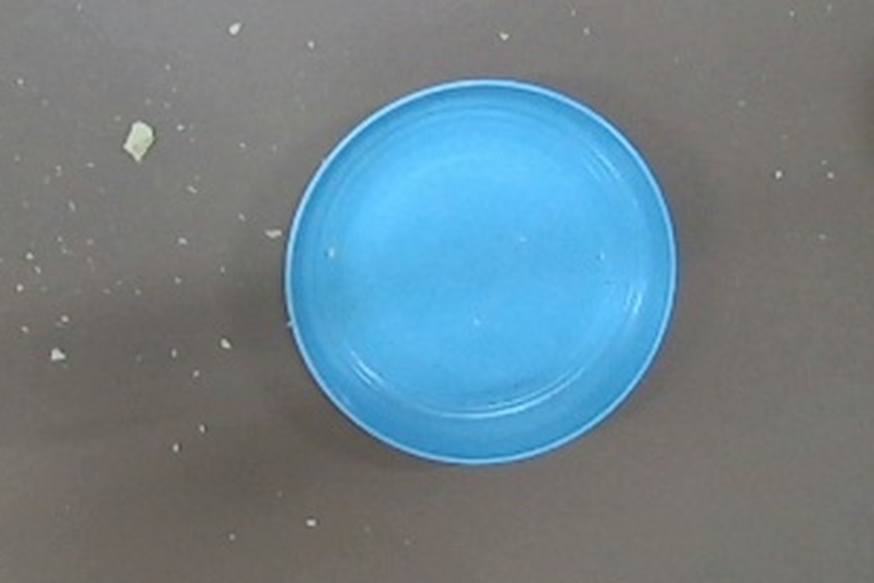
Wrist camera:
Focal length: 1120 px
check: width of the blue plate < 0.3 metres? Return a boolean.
true
